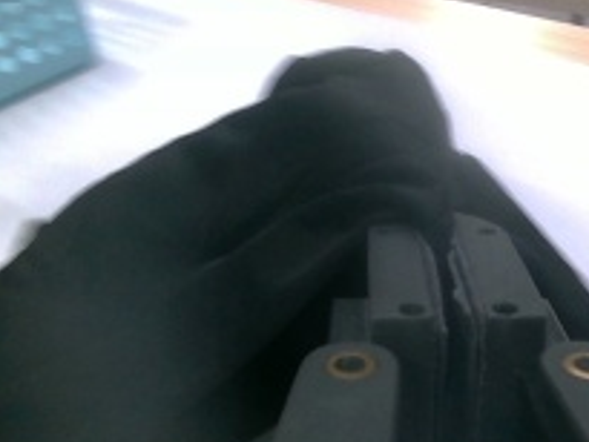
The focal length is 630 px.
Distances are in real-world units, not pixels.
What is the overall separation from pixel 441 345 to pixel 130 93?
1.147ft

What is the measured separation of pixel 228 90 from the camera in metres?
0.39

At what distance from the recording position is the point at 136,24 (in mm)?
479

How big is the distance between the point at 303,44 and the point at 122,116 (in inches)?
5.07

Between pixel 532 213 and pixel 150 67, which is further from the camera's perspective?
pixel 150 67

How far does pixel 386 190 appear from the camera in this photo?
0.473 feet

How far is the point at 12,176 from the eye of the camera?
339 mm

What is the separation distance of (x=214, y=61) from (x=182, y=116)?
0.07 m

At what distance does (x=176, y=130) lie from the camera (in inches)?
14.02

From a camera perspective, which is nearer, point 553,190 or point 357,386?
point 357,386

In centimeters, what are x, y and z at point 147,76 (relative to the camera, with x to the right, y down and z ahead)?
(-9.1, -9.2, 41.1)

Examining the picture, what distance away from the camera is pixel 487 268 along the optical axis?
92 mm

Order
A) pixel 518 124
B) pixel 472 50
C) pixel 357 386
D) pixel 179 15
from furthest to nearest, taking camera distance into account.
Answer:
pixel 179 15
pixel 472 50
pixel 518 124
pixel 357 386

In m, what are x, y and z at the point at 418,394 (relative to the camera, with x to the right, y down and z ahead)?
(0.016, 0.023, 0.081)

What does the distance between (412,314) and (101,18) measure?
472mm

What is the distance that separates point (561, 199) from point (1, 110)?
325 mm

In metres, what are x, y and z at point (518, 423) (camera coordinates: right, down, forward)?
(0.029, 0.027, 0.079)

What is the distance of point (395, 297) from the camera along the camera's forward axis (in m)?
0.09

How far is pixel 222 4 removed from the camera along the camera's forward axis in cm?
49.4

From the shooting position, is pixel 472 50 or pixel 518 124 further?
pixel 472 50

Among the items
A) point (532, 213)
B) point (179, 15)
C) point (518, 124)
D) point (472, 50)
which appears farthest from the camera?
point (179, 15)

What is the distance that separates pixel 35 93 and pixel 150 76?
0.07 m

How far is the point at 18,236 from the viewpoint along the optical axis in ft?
0.99
